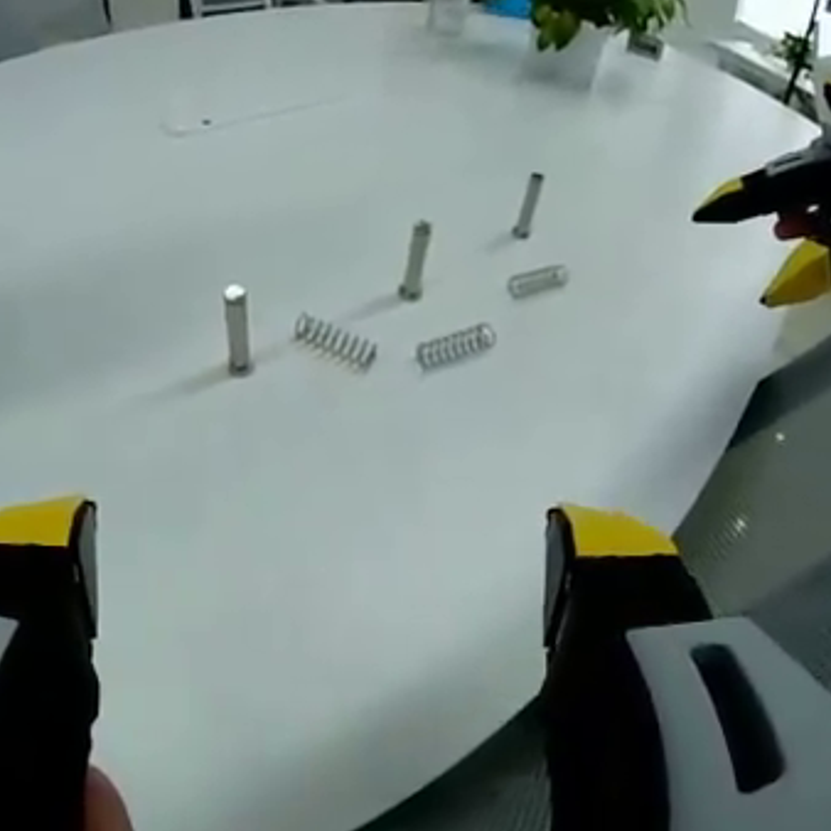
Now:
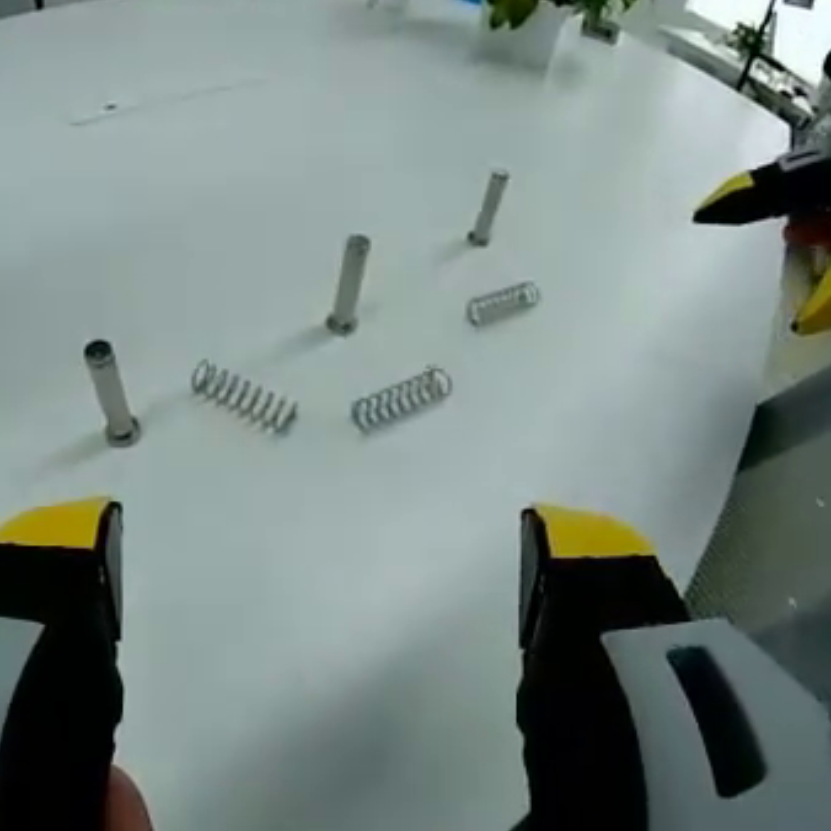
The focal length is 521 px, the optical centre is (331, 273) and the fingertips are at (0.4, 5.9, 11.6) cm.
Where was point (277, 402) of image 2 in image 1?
[362, 344]
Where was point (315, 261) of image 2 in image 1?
[387, 245]
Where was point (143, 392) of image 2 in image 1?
[258, 335]
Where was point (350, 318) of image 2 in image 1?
[416, 288]
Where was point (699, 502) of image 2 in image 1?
[701, 463]
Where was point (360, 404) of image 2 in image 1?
[424, 347]
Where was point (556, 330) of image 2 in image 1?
[583, 305]
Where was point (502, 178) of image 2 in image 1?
[539, 178]
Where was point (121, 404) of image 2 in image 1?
[243, 341]
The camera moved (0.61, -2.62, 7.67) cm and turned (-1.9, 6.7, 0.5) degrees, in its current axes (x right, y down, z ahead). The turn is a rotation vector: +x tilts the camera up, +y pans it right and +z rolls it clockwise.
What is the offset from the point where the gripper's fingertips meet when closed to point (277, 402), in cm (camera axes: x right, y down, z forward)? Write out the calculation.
Same point in image 1: (362, 344)
Lens distortion: small
Without the rotation = (362, 344) rotated by (1.9, -6.7, -0.5) degrees = (302, 326)
Parallax in y = 326 − 402 = -76 px
Pixels from centre = 326 − 273 = 53 px
Depth = (focal length × move down − pixels from centre × move ahead) / parallax = (521 × (-2.62) − 53 × 7.67) / (-76) = (-1365.02 − 406.51) / (-76) = -1771.53 / (-76) = 23.3 cm
Right of the camera = (x − centre x) × depth / focal length = (277 − 331) × 23.3 / 521 = -2.4 cm
Down from the camera = (y − centre y) × depth / focal length = (402 − 273) × 23.3 / 521 = 5.8 cm
From the fingertips = (right, down, depth) − fingertips = (-2.4, 5.8, 23.3) − (0.4, 5.9, 11.6) = (-2.8, -0.1, 11.7) cm
Is that point where the fingertips would close? no
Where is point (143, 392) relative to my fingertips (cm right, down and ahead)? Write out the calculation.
Same point in image 1: (258, 335)
Lens distortion: too large to triangulate
Estimated depth ≈ 23.5 cm
Right of the camera ≈ -9.0 cm
Down from the camera ≈ 5.7 cm
From the fingertips = (right, down, depth) − fingertips = (-9.0, 5.7, 23.5) − (0.4, 5.9, 11.6) = (-9.4, -0.2, 11.9) cm
Is that point where the fingertips would close? no
